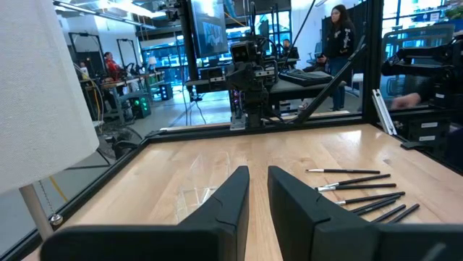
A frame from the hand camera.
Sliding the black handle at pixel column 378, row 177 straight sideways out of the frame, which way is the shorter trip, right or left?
right
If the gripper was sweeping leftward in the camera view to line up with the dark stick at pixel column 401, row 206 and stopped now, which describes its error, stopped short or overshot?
overshot
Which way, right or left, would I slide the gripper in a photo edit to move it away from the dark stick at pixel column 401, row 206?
left
